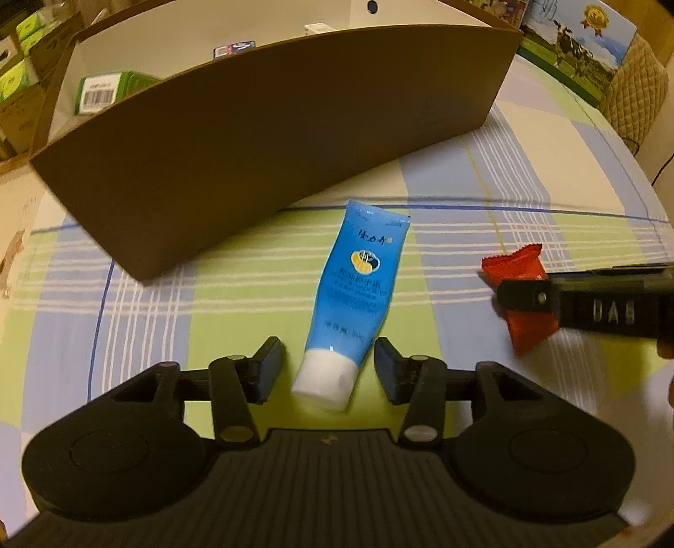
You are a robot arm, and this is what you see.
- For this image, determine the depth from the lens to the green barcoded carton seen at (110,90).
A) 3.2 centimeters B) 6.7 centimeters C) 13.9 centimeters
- C)
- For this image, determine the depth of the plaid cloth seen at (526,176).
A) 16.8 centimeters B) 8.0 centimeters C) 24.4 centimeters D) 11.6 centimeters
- C)
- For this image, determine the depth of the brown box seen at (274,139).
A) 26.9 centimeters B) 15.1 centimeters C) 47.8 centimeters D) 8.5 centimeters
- B)
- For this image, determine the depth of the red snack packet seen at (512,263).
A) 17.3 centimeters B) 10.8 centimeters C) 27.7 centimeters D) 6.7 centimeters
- A)
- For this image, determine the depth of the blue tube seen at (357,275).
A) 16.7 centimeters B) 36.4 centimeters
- A)
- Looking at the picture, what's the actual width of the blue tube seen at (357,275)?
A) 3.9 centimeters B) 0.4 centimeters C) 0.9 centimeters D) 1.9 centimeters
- A)
